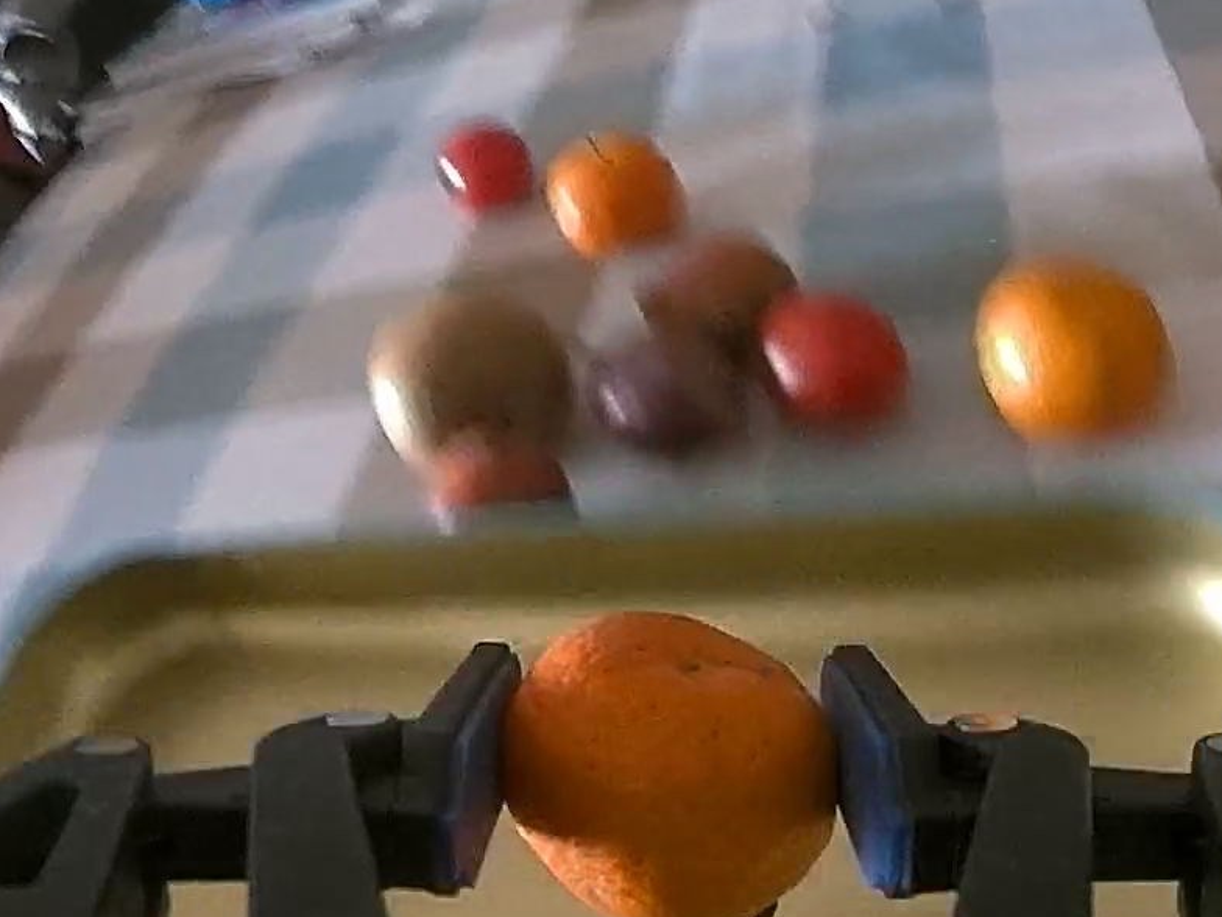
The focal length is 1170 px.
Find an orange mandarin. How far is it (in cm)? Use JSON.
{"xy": [667, 768], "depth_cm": 11.2}
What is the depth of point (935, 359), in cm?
30.2
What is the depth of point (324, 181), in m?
0.508
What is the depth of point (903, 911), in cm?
19.0
